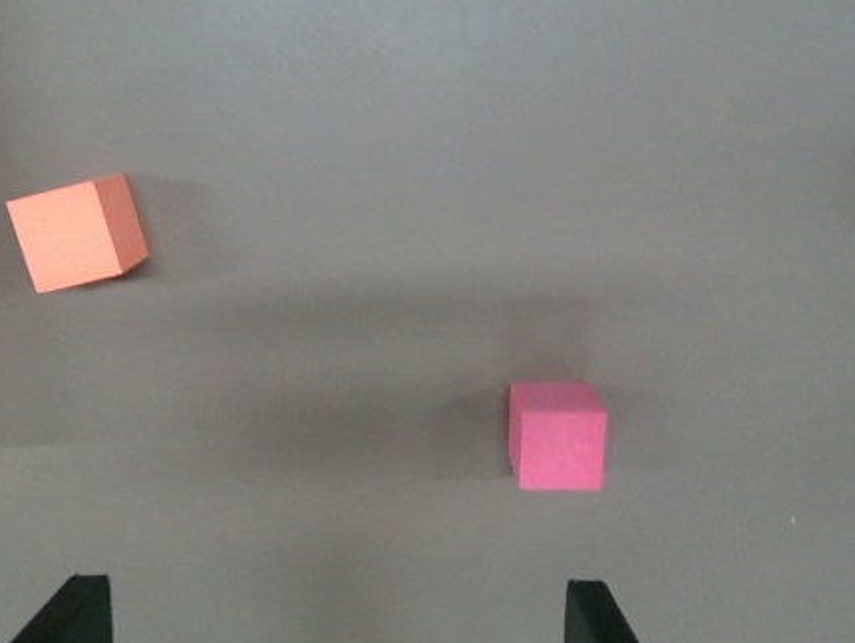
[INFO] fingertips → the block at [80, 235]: 15.6 inches
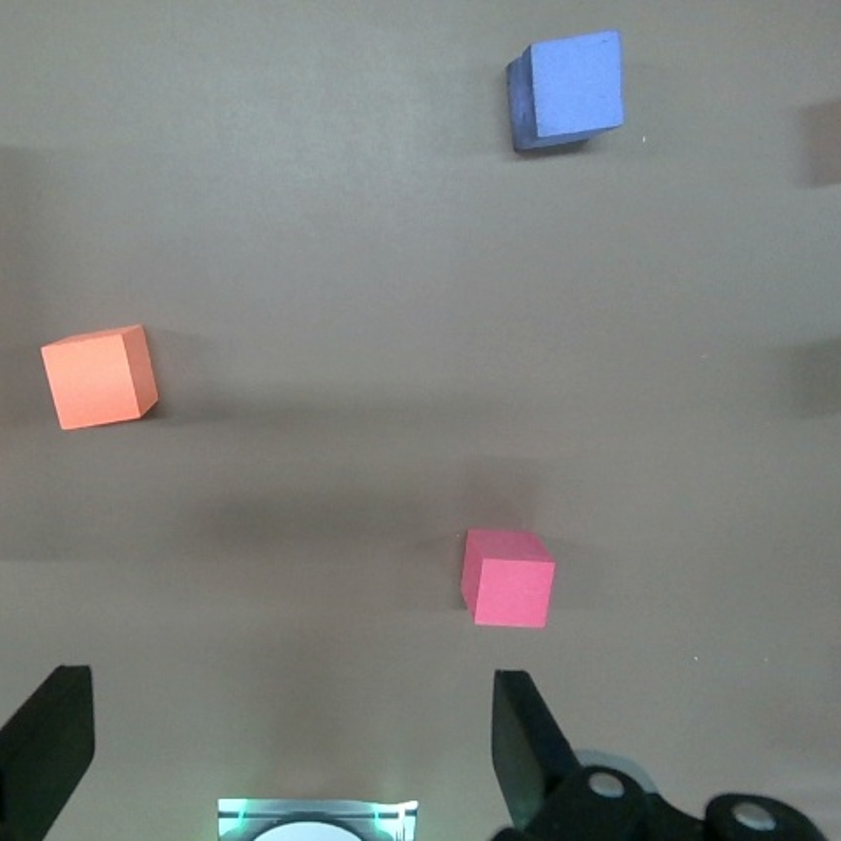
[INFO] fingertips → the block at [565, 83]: 17.1 inches
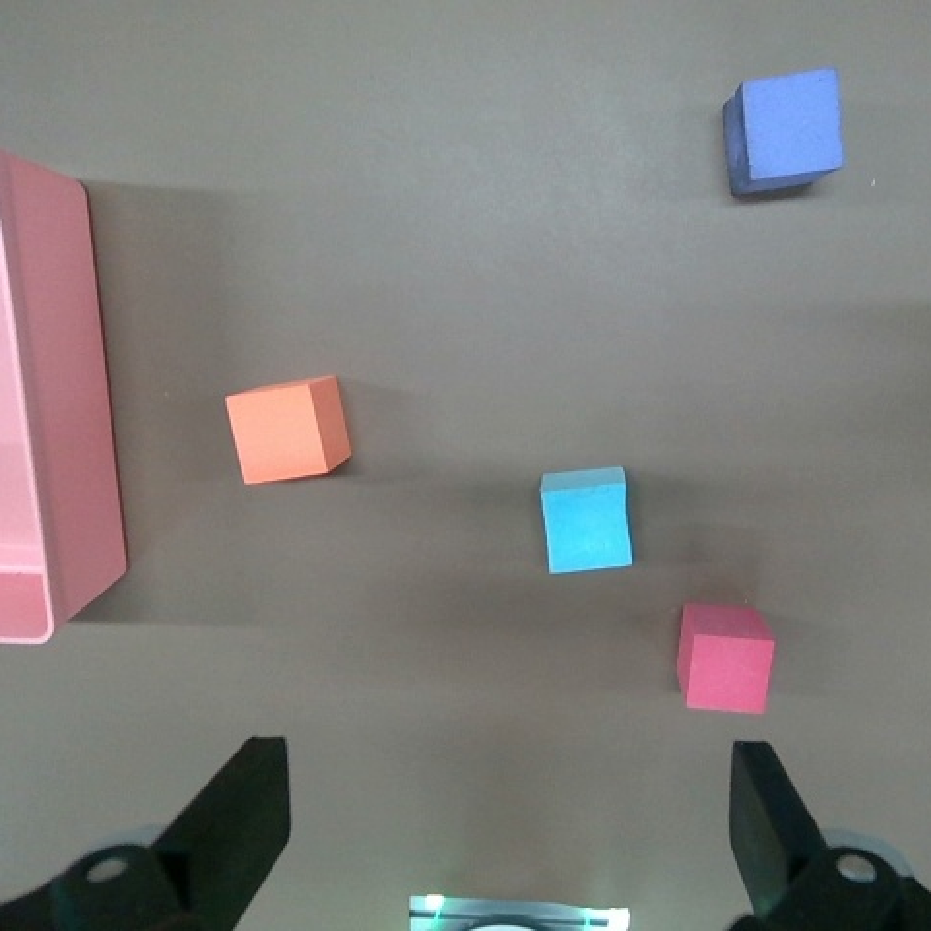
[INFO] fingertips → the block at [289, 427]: 15.7 inches
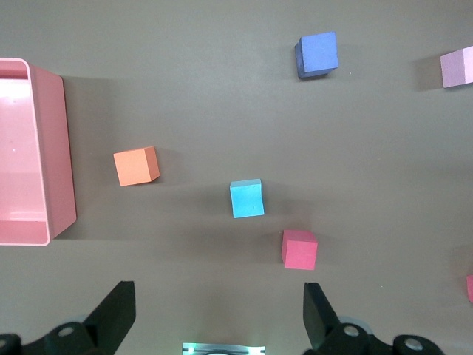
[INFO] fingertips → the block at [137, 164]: 16.3 inches
